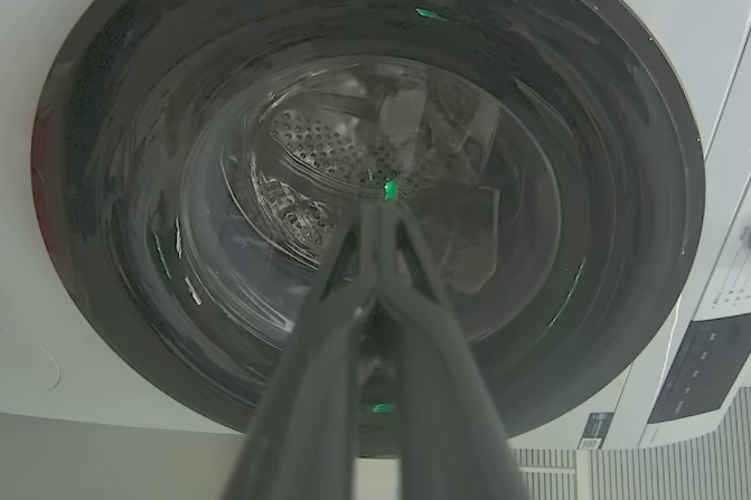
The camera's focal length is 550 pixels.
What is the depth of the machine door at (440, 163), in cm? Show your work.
True size ≈ 47.9 cm
Edges: (32, 160), (702, 165)
Size in pixels = √((702 − 32)² + (165 − 160)²) = 670 px
Distance from the camera = focal length × true size / size in pixels = 550 × 47.9 / 670 = 39.3 cm
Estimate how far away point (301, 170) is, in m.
0.47
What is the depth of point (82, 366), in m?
0.59
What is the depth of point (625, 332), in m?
0.45
